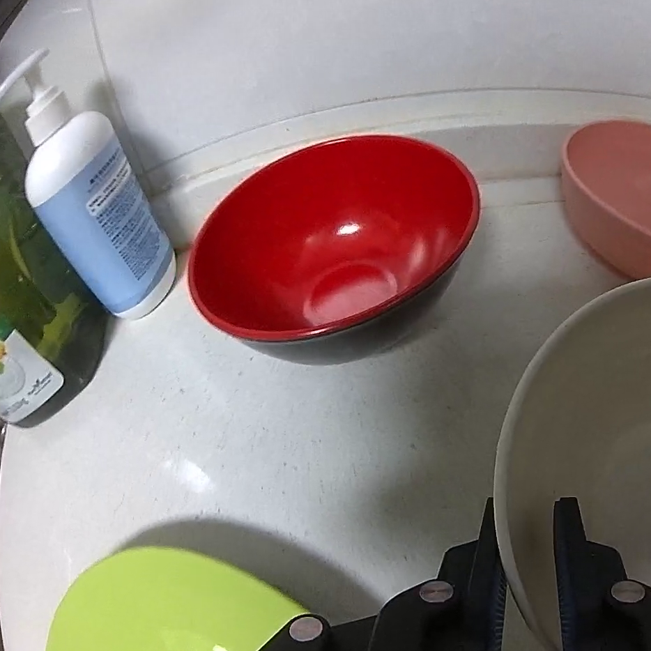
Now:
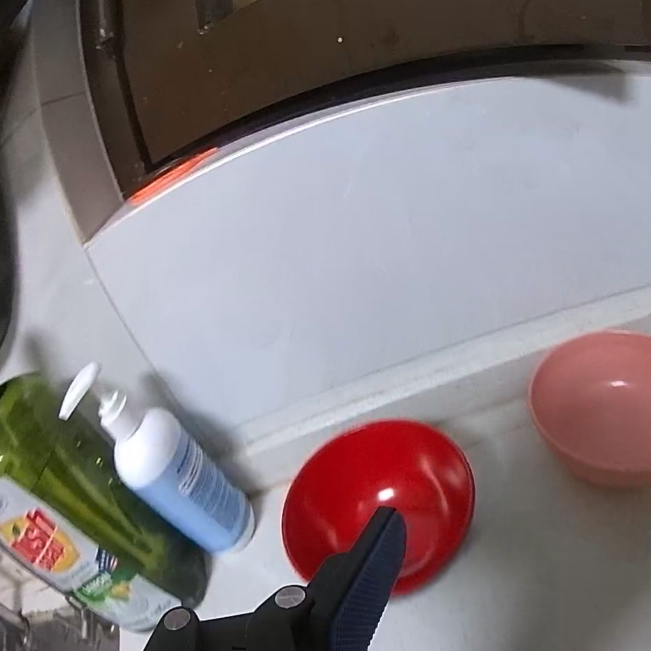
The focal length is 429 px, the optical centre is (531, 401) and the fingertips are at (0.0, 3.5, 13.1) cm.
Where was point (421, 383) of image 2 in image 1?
[426, 124]
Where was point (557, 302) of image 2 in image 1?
[610, 83]
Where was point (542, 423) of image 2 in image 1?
[578, 177]
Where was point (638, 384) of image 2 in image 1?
out of view
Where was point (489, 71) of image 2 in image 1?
out of view
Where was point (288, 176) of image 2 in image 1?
out of view
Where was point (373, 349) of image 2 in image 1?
[380, 70]
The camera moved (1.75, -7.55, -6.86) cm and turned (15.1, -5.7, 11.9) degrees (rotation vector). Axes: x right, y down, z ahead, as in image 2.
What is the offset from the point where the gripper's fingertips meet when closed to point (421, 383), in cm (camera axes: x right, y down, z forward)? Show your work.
In image 1: (426, 124)
Lens distortion: too large to triangulate
Depth: about 31.9 cm
Right of the camera: about -8.4 cm
Down from the camera: about -1.4 cm
From the fingertips = (right, down, depth) - fingertips = (-8.4, -1.4, 31.9) - (0.0, 3.5, 13.1) = (-8.4, -4.9, 18.8) cm
Would the fingertips close on that exact spot? no
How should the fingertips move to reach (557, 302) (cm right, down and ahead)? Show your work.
In image 1: (610, 83)
Lens distortion: too large to triangulate
Depth: about 33.1 cm
Right of the camera: about 2.1 cm
Down from the camera: about -7.8 cm
From the fingertips = (right, down, depth) - fingertips = (2.1, -7.8, 33.1) - (0.0, 3.5, 13.1) = (2.1, -11.3, 20.0) cm
Would the fingertips close on that exact spot? no
